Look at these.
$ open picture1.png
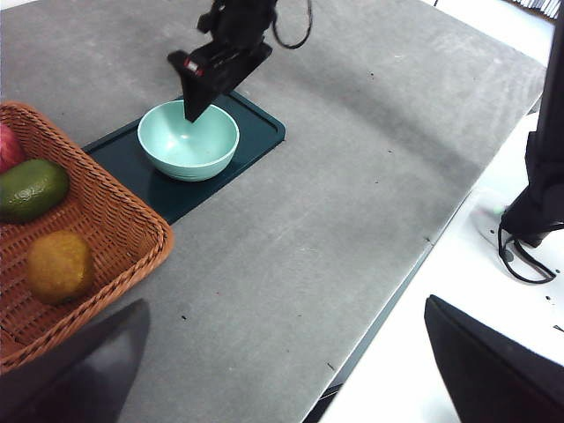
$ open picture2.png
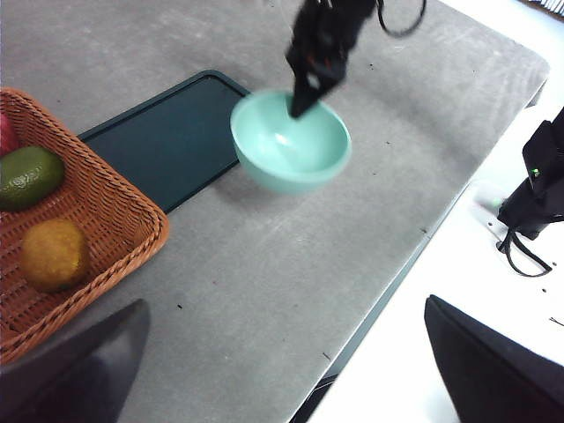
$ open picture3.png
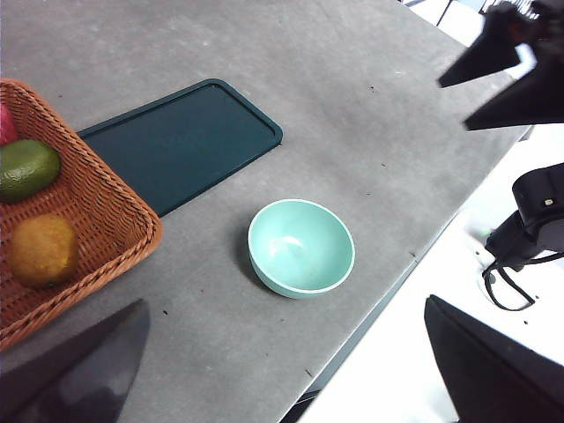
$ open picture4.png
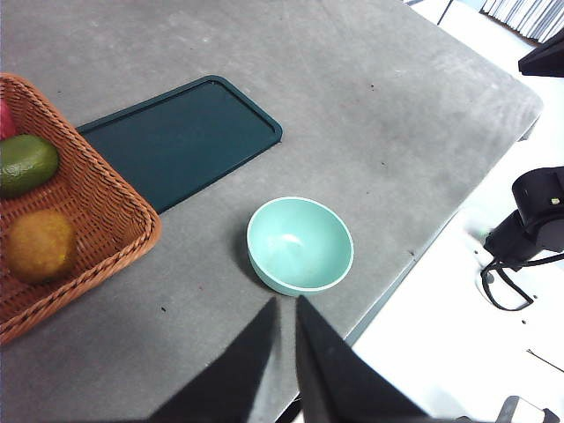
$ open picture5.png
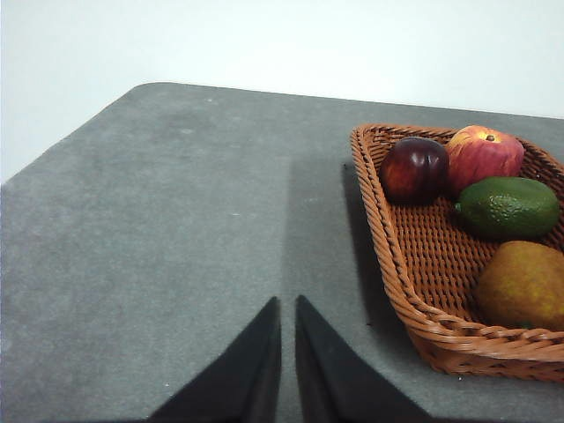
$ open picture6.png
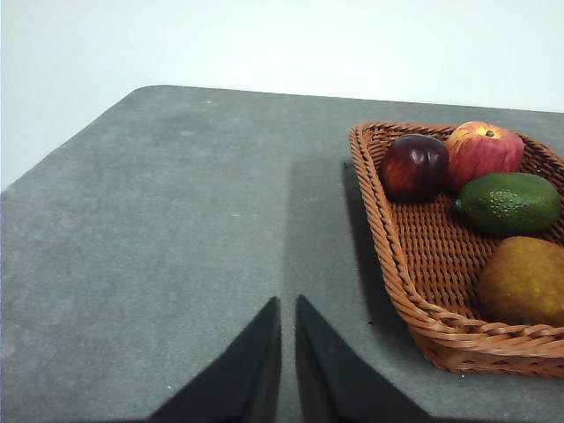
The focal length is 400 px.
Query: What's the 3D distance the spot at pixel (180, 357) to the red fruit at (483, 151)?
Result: 304 mm
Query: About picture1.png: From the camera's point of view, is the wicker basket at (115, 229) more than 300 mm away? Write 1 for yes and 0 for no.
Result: 1
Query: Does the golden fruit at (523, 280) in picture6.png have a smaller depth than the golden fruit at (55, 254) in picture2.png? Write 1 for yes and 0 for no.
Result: 1
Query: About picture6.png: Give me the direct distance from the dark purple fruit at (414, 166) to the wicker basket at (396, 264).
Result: 151 mm
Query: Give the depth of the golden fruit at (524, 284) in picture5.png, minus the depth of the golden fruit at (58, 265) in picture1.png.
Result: -126 mm
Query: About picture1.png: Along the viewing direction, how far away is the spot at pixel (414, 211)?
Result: 555 mm
